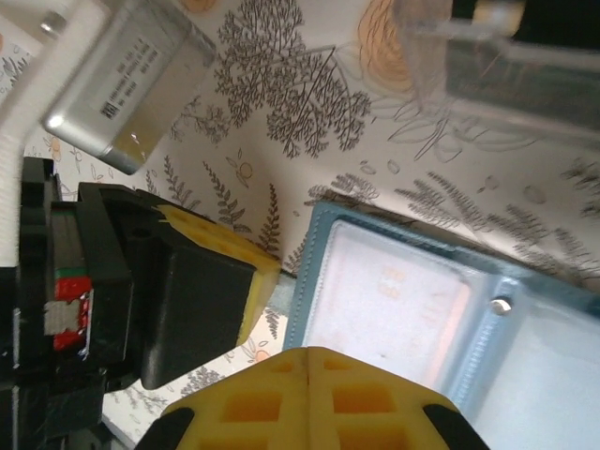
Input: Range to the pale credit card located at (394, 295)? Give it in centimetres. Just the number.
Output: 13.9
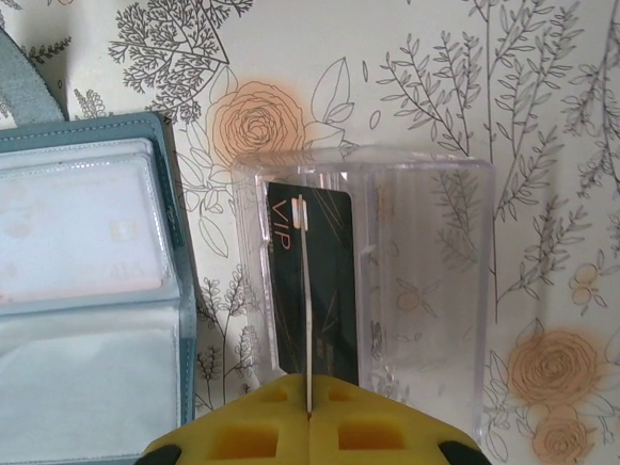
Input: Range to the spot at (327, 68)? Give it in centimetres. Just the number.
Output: 16.4
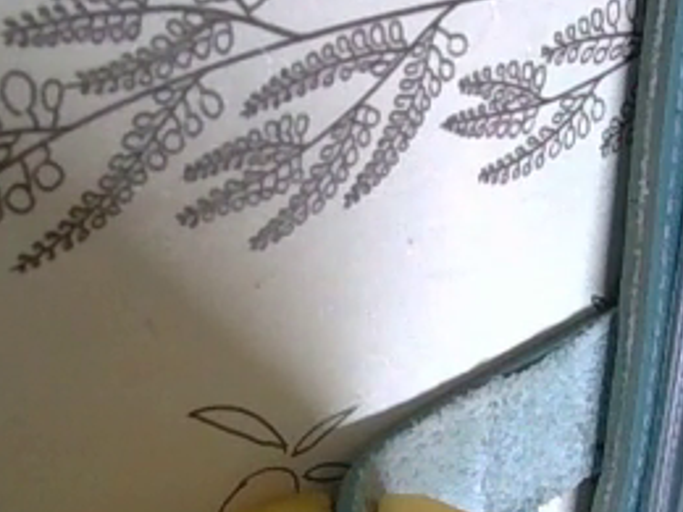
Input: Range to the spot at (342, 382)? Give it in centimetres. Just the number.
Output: 9.2
